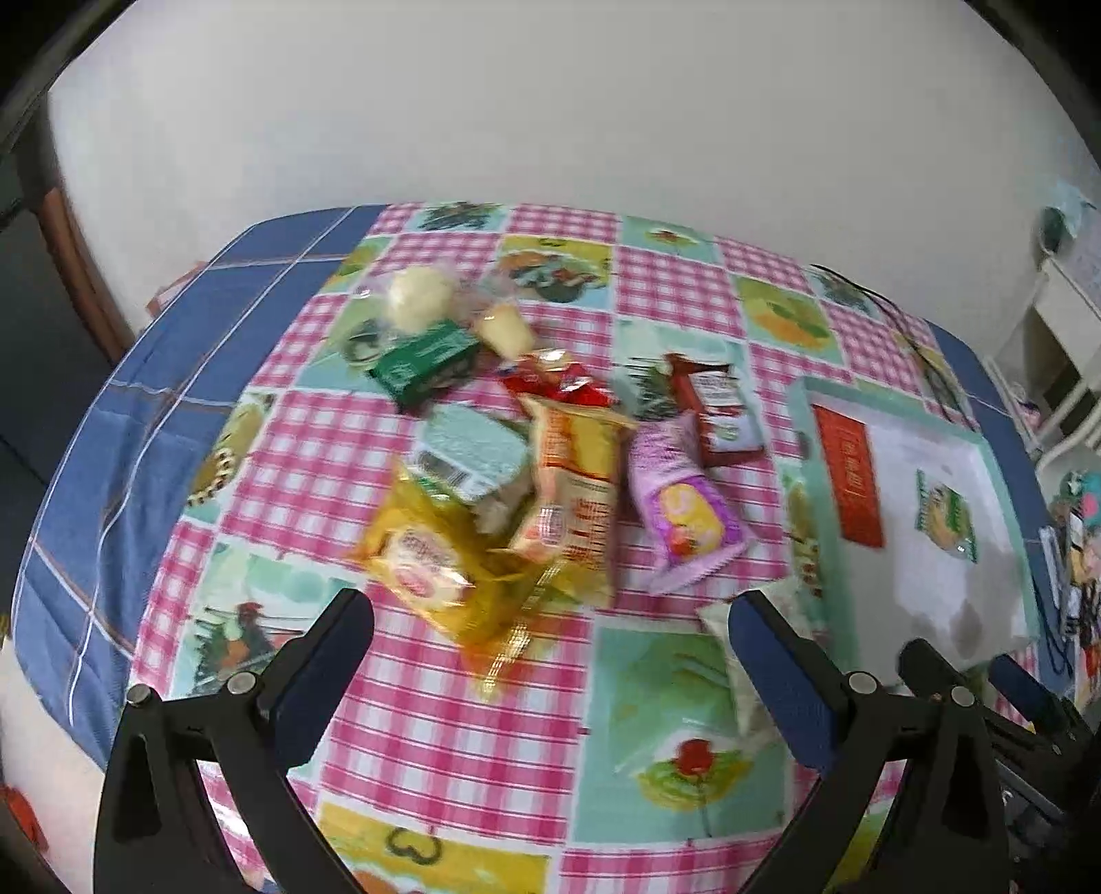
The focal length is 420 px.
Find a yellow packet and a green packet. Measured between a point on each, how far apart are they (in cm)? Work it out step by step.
Yellow packet: pixel (563, 535), depth ≈ 19.4 cm
Green packet: pixel (437, 358), depth ≈ 27.0 cm
Offset in the image plane ≈ 13.3 cm
Depth offset = 27.0 - 19.4 = 7.6 cm
Distance = sqrt(offset in the image plane^2 + depth offset^2) = sqrt(13.3^2 + 7.6^2) = 15.3 cm
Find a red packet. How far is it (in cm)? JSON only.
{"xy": [846, 451], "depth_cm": 26.6}
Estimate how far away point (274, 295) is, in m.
0.359
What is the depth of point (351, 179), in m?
0.441
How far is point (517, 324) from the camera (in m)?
0.288
